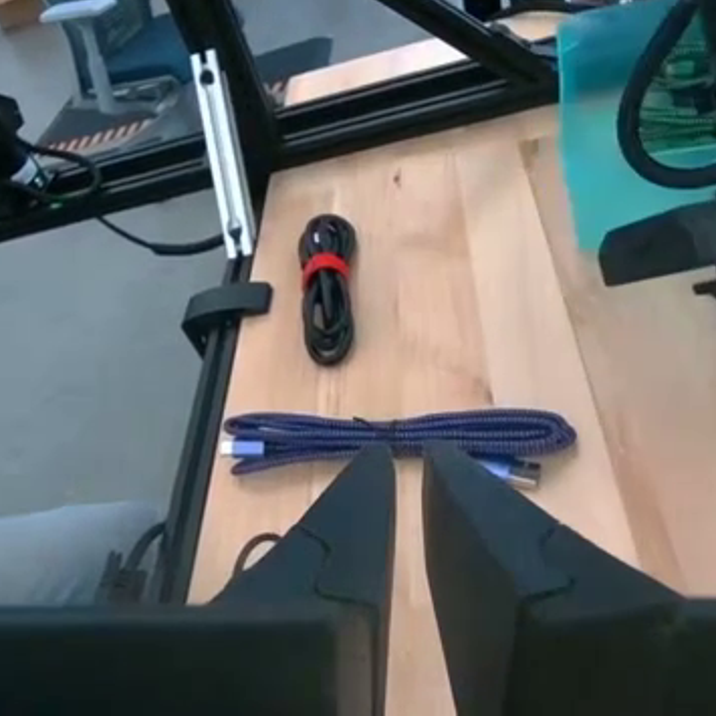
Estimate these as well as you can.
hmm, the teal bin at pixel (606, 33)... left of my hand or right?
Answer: right
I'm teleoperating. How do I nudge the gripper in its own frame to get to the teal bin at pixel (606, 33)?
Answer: right: 0.165 m, then up: 0.107 m, then forward: 0.399 m
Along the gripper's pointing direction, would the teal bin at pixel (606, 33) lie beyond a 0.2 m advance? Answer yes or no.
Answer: yes
